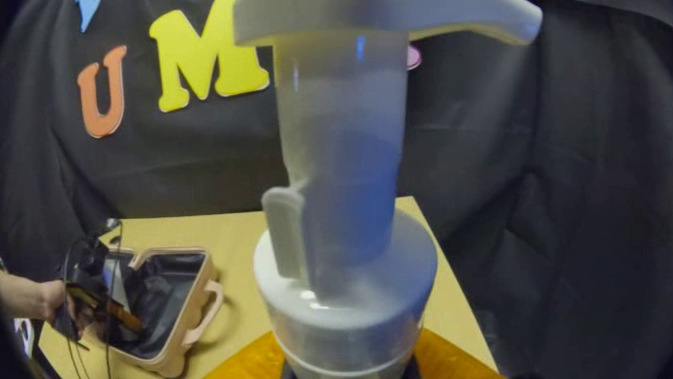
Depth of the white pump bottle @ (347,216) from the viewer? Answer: approx. 2.4 in
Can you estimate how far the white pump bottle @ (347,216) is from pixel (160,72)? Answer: approx. 36.3 in
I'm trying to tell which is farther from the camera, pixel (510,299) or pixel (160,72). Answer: pixel (510,299)
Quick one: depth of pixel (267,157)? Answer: approx. 34.0 in
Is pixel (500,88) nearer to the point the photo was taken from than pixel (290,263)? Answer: no
